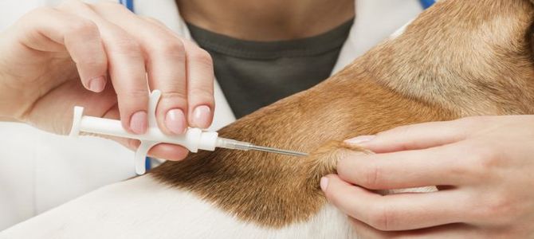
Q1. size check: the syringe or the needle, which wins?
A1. The syringe

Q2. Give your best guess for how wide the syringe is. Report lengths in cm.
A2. About 4.3 centimeters

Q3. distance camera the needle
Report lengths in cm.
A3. About 48.1 centimeters

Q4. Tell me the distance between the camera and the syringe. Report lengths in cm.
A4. About 47.5 centimeters

